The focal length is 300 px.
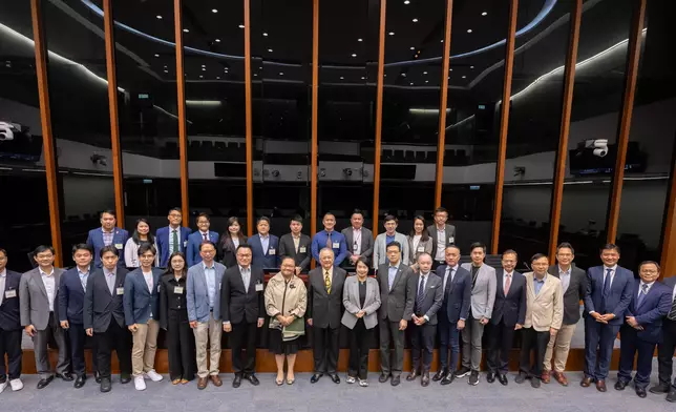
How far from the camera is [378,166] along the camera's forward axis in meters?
5.22

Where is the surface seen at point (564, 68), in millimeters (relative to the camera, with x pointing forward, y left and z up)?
(5184, -3852, 2333)

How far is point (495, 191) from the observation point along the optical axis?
5359 mm

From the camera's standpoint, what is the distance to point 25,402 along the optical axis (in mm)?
3002

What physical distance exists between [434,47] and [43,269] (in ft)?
19.7

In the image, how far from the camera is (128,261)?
4.13 meters

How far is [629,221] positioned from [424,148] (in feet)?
12.4

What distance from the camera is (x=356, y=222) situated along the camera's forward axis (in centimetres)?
437

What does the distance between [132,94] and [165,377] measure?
4302mm

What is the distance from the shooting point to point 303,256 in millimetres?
4293

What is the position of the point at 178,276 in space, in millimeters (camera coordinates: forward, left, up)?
(3195, 1669, -744)

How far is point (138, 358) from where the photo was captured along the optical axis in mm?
3258

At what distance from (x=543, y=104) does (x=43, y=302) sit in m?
7.41

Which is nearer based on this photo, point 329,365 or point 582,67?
point 329,365

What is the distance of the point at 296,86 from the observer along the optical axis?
5.06 meters

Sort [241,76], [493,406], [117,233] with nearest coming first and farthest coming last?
1. [493,406]
2. [117,233]
3. [241,76]

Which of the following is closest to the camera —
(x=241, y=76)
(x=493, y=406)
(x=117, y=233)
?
(x=493, y=406)

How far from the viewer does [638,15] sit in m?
5.04

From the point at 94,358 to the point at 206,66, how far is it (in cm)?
429

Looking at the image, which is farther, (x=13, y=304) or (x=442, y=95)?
(x=442, y=95)

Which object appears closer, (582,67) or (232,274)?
(232,274)

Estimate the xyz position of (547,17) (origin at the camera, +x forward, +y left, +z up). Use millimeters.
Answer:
(5082, -3496, 3146)

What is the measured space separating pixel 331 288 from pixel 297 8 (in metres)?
4.43
